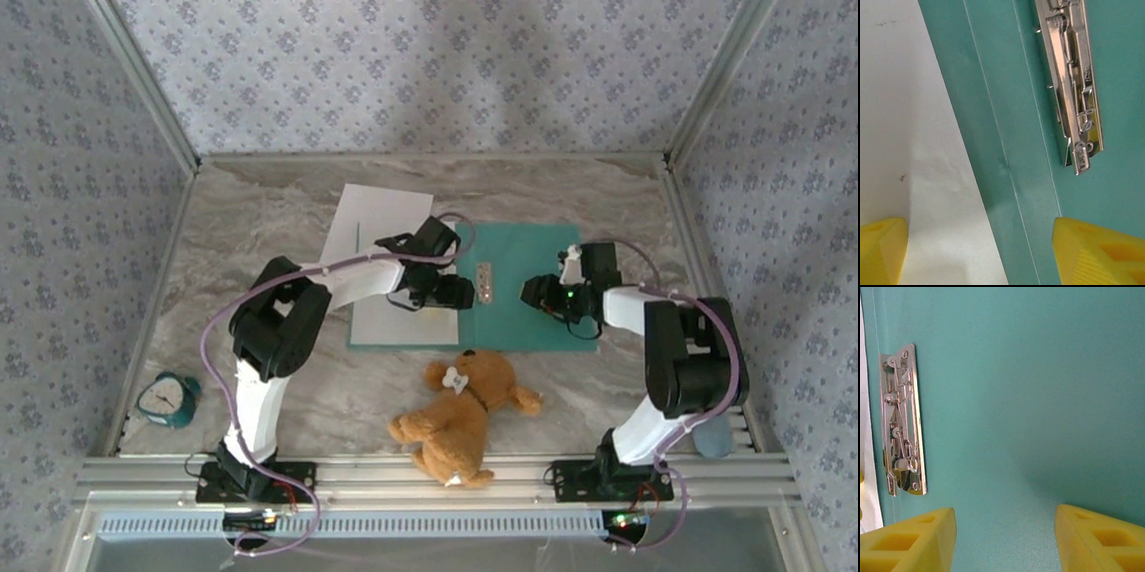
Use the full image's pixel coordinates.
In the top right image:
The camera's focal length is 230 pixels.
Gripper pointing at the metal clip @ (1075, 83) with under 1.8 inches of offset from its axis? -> No
